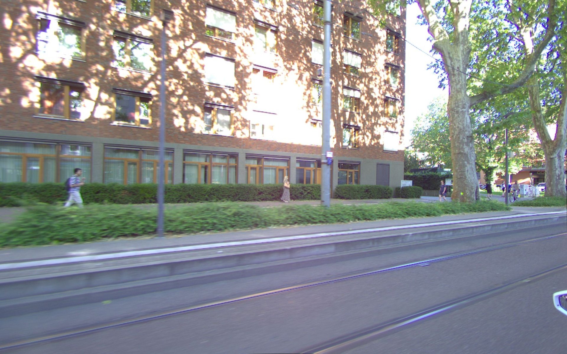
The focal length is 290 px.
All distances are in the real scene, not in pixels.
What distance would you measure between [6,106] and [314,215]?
1549 centimetres

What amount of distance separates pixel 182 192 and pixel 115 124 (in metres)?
5.11

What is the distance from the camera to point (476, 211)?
12013 millimetres

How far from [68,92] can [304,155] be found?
14.9 meters

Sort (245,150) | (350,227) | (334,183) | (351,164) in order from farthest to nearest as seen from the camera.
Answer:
(351,164), (334,183), (245,150), (350,227)

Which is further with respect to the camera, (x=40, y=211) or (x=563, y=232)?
(x=563, y=232)

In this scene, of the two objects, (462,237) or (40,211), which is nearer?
(40,211)

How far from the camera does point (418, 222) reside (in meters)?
8.25

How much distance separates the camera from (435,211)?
36.7 feet

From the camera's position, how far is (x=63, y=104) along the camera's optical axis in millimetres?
14767

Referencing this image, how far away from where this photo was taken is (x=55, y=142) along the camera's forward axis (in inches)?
580

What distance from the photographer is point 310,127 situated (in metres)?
23.4

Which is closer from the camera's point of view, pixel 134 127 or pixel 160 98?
pixel 160 98

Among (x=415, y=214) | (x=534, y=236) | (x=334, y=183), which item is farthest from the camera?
(x=334, y=183)

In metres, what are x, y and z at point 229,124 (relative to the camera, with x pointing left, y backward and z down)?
(3.74, -19.33, -3.47)

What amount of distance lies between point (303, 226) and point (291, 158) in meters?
14.4

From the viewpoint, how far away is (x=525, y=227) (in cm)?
960

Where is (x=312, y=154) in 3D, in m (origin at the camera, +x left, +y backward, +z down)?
(-2.12, -22.83, -1.86)

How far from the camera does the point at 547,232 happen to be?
881cm

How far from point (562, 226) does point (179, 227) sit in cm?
1265

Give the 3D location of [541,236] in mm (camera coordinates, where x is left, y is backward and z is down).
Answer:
(-7273, -8272, 1572)

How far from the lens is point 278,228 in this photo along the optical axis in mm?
7222

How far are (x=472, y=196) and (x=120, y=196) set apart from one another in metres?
16.8
